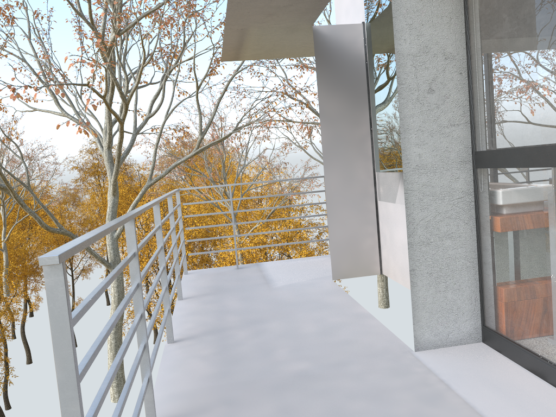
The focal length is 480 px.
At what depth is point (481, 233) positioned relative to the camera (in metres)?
2.55

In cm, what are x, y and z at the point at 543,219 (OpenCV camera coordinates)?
(117, 7, 213)

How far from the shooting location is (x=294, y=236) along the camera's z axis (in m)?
46.9

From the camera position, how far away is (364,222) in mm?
4476

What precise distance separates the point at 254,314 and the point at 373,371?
1.33 meters

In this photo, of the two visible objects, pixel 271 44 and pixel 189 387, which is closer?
pixel 189 387

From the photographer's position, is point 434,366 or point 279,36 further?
point 279,36

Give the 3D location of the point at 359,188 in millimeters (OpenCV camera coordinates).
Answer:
(750, -139, 4447)

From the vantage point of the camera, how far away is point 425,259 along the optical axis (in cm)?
266

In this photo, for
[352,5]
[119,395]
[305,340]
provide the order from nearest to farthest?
[305,340]
[352,5]
[119,395]

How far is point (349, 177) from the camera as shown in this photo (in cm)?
443

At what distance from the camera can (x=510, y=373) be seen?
91.7 inches

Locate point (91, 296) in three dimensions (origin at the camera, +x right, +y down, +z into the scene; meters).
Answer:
(-0.51, 0.25, 1.32)

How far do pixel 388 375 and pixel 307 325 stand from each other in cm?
93

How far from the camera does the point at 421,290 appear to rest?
267 centimetres

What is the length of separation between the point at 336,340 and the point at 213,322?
1.01m

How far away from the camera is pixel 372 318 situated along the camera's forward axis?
3.30 meters

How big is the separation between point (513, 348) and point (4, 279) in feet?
172

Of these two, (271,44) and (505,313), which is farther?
(271,44)

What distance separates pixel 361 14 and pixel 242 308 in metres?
2.84

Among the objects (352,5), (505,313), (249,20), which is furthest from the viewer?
(352,5)

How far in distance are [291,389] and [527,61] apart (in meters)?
4.18

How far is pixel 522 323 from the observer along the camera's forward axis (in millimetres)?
2224
